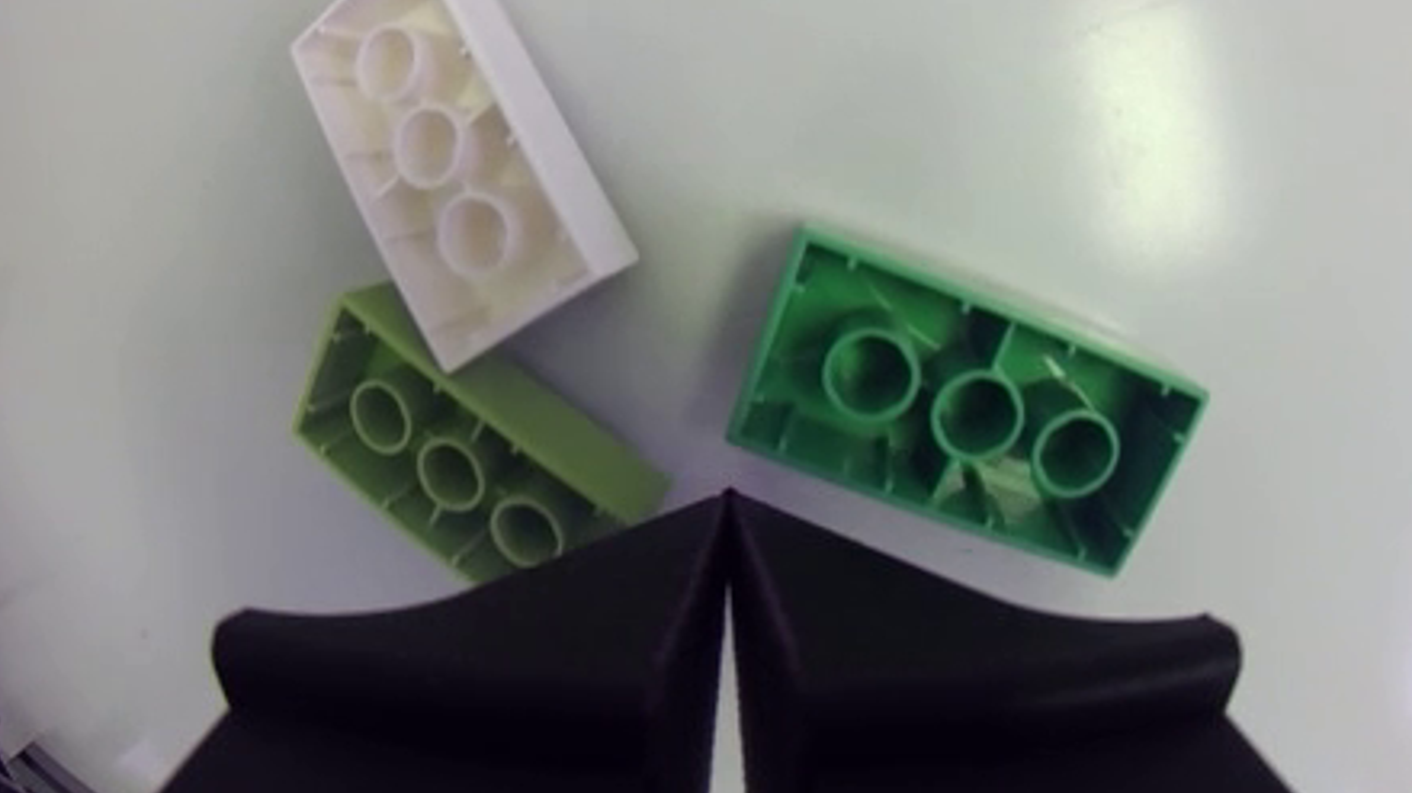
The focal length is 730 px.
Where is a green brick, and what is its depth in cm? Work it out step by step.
Location: (929, 393)
Edges: (928, 514), (1006, 306)
Size in pixels = sqrt((1006 - 928)^2 + (514 - 306)^2) = 222 px
Physical size ≈ 3.3 cm
Depth = focal length * physical size / size in pixels = 730 * 3.3 / 222 = 10.9 cm
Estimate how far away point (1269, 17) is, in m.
0.094
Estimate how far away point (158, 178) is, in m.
0.139
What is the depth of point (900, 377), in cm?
10.6
